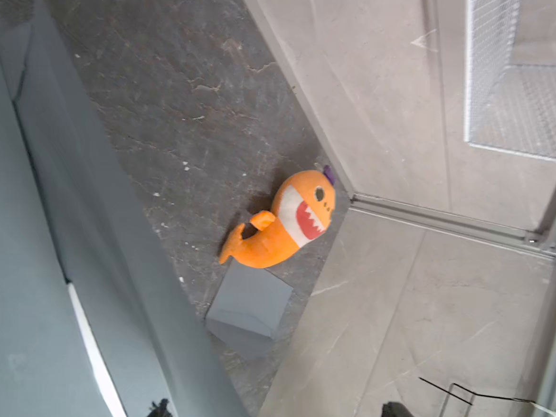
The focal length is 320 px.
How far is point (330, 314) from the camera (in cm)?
83.1
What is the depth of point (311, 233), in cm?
54.1
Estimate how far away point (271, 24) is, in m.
0.47
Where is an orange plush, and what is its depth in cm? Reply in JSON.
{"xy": [296, 222], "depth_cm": 52.1}
